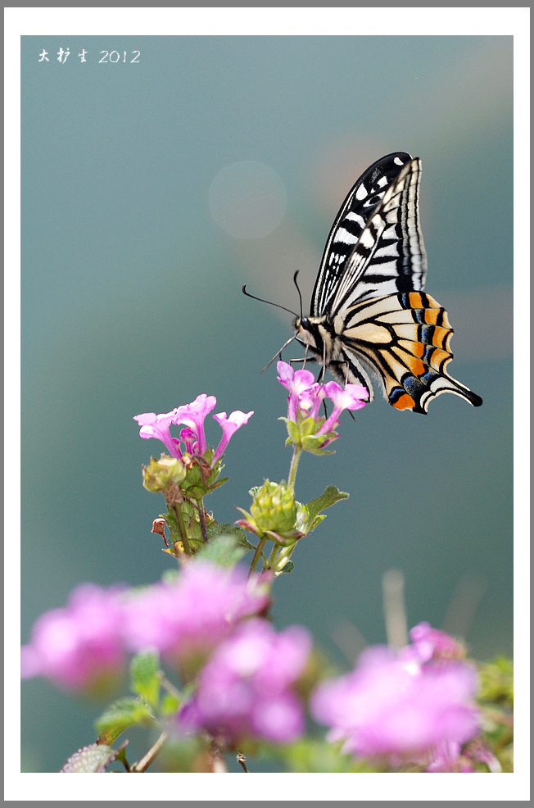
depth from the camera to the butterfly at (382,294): 23.4 centimeters
